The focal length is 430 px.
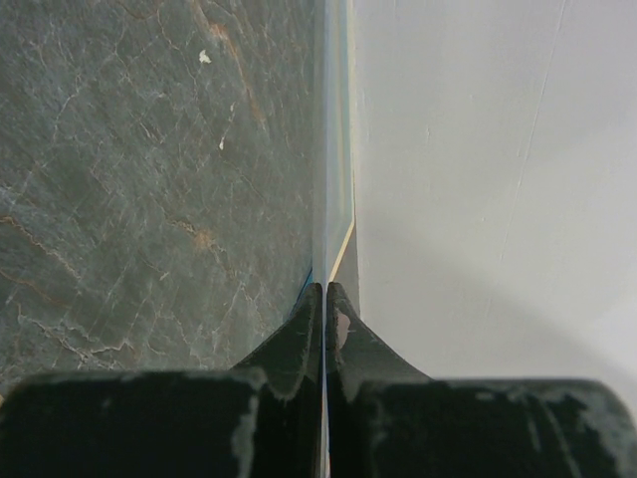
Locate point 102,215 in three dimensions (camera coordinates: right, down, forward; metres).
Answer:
(-0.084, -0.009, 0.168)

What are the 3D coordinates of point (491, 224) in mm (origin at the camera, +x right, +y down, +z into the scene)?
(268, -22, 659)

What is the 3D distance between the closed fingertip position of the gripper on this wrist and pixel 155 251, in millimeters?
95

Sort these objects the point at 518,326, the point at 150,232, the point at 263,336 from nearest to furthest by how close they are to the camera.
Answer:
the point at 150,232 < the point at 263,336 < the point at 518,326

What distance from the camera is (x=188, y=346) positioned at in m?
0.238

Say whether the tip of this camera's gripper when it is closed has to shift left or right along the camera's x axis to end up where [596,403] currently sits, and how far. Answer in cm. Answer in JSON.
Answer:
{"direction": "right", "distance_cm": 1.9}

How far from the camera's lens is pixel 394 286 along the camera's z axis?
31.48 inches

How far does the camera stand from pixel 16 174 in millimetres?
133

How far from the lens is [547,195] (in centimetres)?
60.3

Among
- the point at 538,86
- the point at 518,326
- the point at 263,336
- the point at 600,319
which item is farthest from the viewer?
the point at 518,326

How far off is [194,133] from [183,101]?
18 millimetres

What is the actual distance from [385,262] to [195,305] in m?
0.558

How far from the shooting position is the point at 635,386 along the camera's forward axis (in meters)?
0.797

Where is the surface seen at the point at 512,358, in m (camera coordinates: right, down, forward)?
(0.388, 0.241, 0.848)

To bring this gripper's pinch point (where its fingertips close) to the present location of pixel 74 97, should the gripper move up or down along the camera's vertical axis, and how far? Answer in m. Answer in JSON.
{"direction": "up", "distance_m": 0.068}

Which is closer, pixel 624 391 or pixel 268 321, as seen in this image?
pixel 268 321

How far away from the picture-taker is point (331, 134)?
0.478 metres

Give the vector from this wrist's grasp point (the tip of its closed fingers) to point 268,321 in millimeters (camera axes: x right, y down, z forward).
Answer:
(-43, 48, 203)

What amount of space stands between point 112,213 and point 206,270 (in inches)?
3.24

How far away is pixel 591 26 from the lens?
462mm

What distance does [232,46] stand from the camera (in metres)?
0.252

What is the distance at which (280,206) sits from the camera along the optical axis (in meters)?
0.353

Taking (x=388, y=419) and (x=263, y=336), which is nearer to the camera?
(x=388, y=419)

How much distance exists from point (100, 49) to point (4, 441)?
0.534 ft

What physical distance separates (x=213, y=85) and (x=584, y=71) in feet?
1.517

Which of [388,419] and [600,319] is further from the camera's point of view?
[600,319]

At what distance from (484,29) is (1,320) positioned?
21.05 inches
